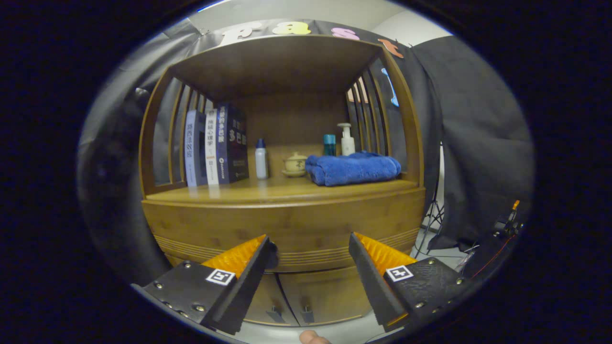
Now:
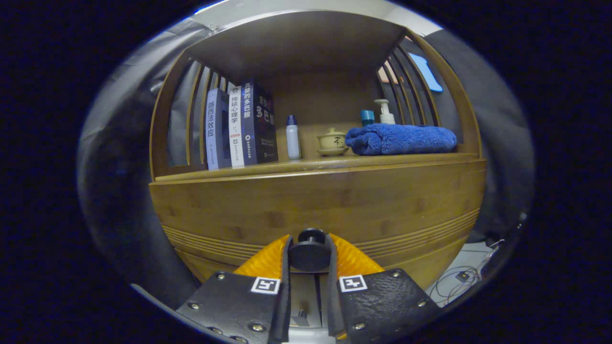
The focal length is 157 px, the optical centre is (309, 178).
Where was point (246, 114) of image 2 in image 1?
[221, 139]
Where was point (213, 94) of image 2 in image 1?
[191, 116]
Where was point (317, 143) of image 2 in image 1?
[282, 165]
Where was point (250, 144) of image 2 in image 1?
[224, 166]
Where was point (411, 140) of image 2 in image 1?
[350, 175]
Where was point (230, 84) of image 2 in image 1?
[208, 101]
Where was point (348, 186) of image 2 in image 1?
[289, 215]
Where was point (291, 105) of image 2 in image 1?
[262, 126]
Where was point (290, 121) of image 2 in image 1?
[260, 144]
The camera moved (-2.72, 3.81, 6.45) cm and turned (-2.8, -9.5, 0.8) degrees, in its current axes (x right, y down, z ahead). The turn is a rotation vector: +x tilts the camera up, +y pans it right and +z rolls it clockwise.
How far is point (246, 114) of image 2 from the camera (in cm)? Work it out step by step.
Same point in image 1: (221, 139)
Lens distortion: too large to triangulate
Estimated depth: about 33.0 cm
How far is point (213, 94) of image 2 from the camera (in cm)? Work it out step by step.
Same point in image 1: (191, 116)
Lens distortion: too large to triangulate
Estimated depth: about 29.7 cm
